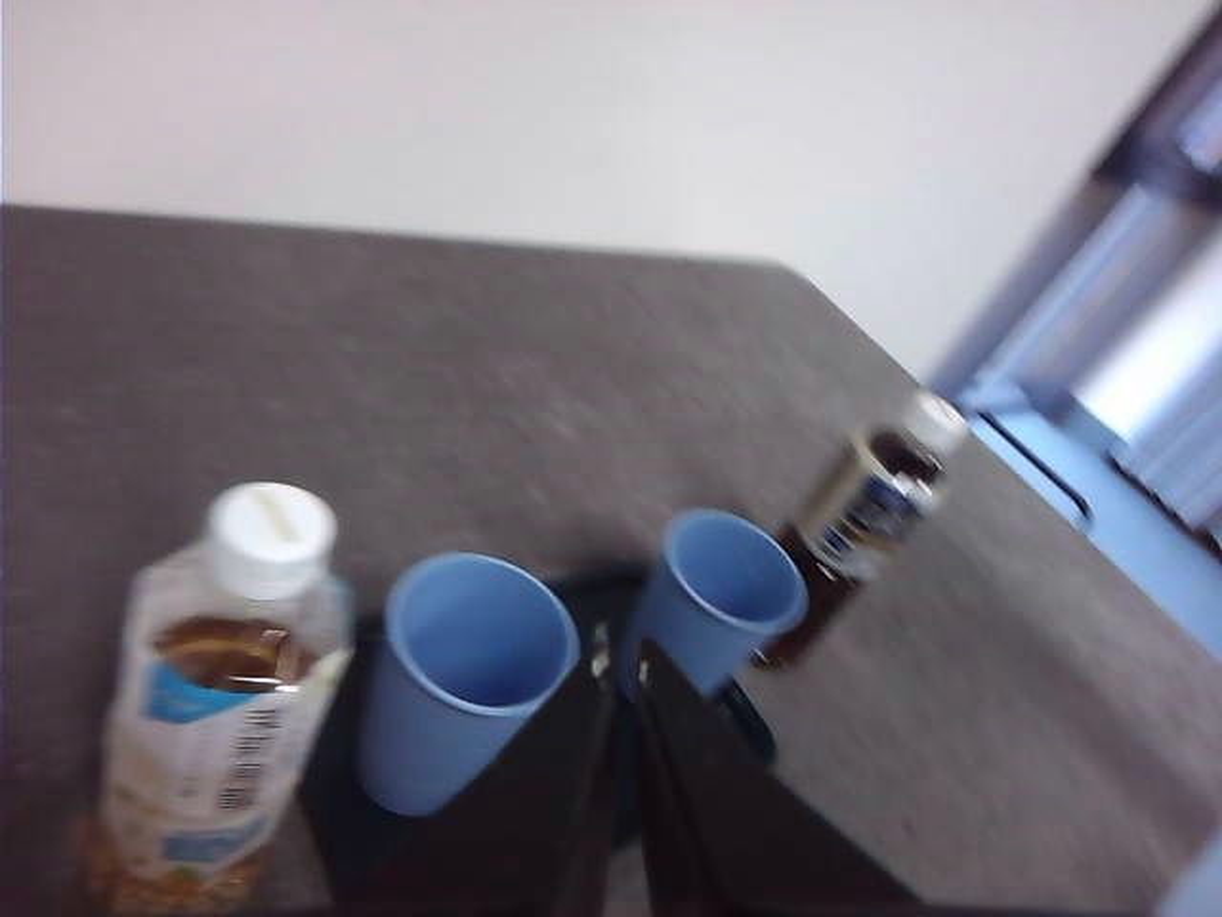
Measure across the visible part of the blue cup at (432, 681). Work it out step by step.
Actual span ≈ 11.7 cm
Edge pixels: (357, 764), (529, 577)
Span in pixels = √((529 − 357)² + (764 − 577)²) = 254 px
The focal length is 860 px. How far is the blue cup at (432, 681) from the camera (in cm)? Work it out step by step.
Depth = focal length × actual span ÷ span in pixels = 860 × 11.7 ÷ 254 = 39.6 cm
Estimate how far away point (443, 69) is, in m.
0.740
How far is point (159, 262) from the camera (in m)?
0.652
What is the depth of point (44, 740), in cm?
38.0
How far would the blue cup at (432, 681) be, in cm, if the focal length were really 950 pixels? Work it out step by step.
Depth = focal length × actual span ÷ span in pixels = 950 × 11.7 ÷ 254 = 43.8 cm
